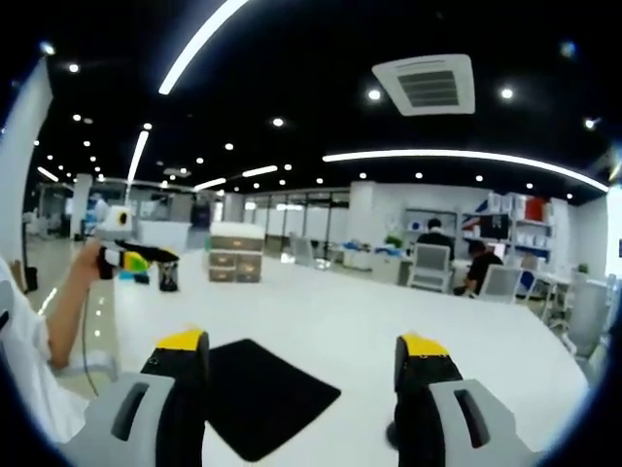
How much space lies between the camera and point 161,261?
31.9 cm

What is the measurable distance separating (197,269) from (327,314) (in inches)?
29.50

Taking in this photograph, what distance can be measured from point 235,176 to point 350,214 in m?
3.520

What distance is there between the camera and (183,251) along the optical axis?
50.98 inches

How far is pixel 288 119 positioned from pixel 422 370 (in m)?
3.704

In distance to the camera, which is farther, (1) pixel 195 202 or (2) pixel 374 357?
(1) pixel 195 202

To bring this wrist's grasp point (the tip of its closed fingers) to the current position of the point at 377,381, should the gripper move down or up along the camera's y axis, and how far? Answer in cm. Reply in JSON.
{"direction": "down", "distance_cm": 20.8}

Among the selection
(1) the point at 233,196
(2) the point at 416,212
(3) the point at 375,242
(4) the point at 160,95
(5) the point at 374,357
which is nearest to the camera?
(5) the point at 374,357

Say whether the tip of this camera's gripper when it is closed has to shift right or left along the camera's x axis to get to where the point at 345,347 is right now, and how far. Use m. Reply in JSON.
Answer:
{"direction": "right", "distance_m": 0.081}

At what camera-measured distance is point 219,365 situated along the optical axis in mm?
312

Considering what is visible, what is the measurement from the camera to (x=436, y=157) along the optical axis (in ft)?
11.616

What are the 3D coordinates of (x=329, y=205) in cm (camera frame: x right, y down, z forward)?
(70.7, -105.5, 607.4)

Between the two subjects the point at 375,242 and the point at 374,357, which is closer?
the point at 374,357

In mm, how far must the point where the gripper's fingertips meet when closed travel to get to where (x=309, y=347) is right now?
352

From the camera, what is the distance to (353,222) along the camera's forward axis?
5718 mm

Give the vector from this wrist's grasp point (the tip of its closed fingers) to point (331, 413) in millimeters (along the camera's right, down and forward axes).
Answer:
(27, 204, 99)

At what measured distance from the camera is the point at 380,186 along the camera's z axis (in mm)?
5410

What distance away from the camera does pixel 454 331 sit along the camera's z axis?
47.4cm

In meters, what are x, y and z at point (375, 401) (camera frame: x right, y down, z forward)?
(0.115, 0.265, 0.251)

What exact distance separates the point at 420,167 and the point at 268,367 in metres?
5.312

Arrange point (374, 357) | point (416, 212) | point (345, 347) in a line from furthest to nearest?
point (416, 212) → point (345, 347) → point (374, 357)

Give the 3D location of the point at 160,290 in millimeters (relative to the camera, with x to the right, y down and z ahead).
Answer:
(-535, 181, 606)

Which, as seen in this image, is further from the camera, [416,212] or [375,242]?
[375,242]

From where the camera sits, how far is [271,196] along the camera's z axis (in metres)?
6.271

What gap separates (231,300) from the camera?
0.657m

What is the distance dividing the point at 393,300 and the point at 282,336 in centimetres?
54.8

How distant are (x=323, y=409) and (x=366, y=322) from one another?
378 millimetres
